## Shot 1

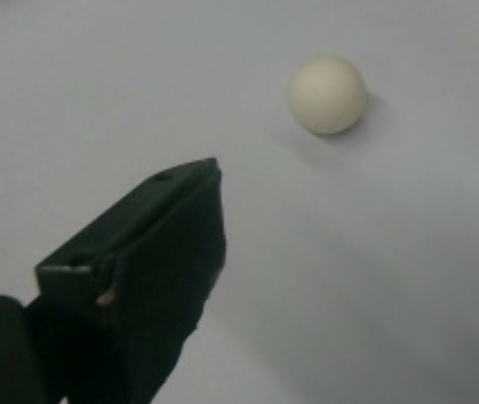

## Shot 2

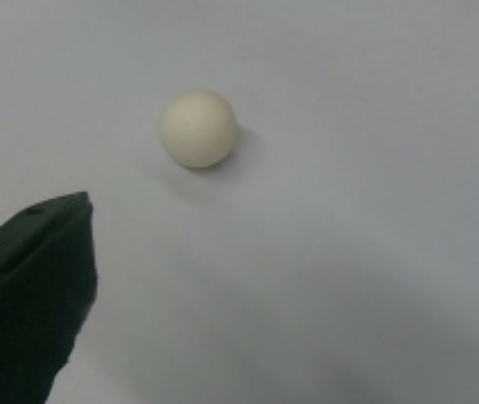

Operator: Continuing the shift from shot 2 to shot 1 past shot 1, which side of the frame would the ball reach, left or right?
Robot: right
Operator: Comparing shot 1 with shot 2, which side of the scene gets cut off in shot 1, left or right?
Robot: right
